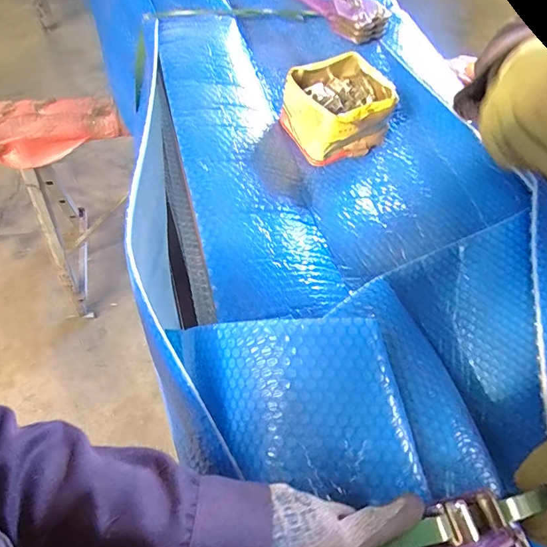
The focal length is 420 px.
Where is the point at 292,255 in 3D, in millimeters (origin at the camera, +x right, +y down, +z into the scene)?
(19, -19, 462)

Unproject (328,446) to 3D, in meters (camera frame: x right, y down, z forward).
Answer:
(0.045, 0.145, 0.350)

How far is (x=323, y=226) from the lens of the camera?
20.54 inches

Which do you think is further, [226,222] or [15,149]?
[15,149]

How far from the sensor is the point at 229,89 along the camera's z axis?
23.17 inches

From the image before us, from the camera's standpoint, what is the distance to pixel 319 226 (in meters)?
0.52

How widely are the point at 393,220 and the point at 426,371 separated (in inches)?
7.85

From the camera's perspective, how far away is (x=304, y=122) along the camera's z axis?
56.2cm

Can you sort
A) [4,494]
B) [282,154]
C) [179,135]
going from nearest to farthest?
1. [4,494]
2. [179,135]
3. [282,154]

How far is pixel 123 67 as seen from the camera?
84.2 centimetres

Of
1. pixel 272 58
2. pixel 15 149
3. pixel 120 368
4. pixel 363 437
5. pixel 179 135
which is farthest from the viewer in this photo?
pixel 120 368

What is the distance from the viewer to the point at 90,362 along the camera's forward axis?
1252mm

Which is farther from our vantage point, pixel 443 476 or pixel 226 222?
pixel 226 222

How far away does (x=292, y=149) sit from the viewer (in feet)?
1.96

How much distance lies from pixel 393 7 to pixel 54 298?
3.960 ft

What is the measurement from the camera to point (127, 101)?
0.91m

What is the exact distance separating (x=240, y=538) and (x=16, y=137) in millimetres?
960

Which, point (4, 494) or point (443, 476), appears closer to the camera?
point (4, 494)

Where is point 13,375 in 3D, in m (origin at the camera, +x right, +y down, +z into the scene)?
(-0.793, 0.310, 1.189)

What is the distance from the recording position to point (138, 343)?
128.1cm

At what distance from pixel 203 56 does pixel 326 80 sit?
7.07 inches

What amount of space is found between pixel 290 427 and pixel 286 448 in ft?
0.06

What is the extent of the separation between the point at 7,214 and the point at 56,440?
1341mm
